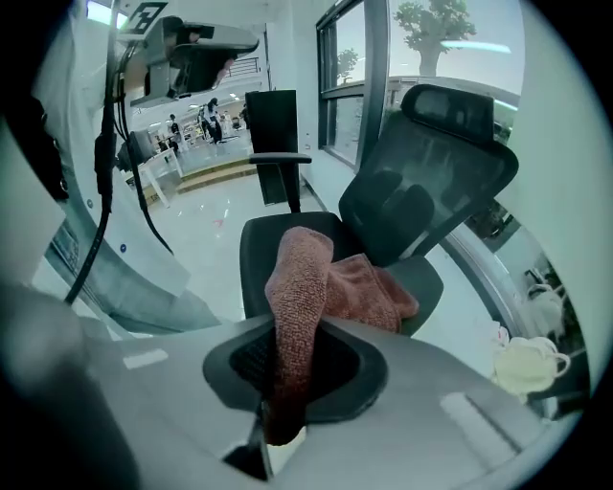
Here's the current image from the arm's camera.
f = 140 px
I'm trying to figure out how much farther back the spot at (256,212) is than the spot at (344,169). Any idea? About 0.32 m further away.
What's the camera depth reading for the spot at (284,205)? Looks like 1.60 m.
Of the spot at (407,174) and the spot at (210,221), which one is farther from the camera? Probably the spot at (210,221).
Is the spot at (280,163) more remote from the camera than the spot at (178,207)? no
